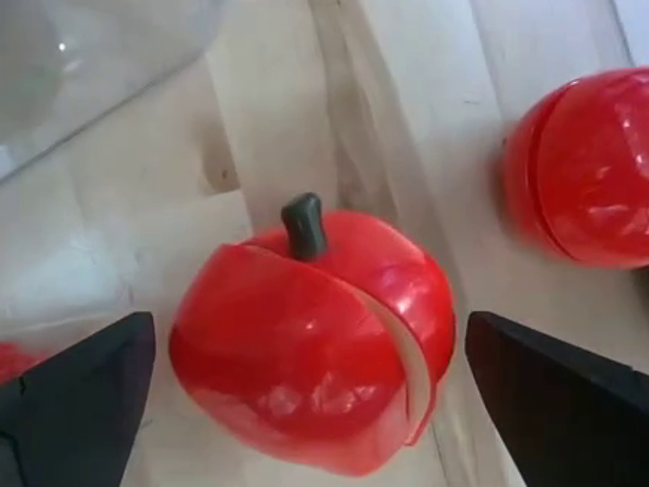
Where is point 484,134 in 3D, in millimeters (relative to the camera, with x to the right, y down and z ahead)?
(51, -35, 161)

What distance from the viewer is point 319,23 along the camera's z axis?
0.148m

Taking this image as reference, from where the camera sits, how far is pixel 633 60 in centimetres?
18.0

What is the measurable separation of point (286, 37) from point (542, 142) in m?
0.078

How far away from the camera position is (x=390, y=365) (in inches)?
3.58

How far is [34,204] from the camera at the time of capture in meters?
0.121

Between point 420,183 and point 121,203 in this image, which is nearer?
point 121,203

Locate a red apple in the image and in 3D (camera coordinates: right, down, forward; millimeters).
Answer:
[311,358], at (-3, 21, 87)

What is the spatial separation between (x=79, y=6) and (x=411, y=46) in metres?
0.099

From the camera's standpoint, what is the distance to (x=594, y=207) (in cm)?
13.0

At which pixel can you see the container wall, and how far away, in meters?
[0, 73], 0.120 meters

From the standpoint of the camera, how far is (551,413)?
0.084 meters

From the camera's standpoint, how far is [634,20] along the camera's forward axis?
0.182 m

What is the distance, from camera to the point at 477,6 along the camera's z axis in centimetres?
16.4

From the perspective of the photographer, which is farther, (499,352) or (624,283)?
(624,283)

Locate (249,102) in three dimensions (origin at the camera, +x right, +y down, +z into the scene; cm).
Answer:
(-2.2, -4.1, 14.0)

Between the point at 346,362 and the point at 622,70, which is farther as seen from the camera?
the point at 622,70

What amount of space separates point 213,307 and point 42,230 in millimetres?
60
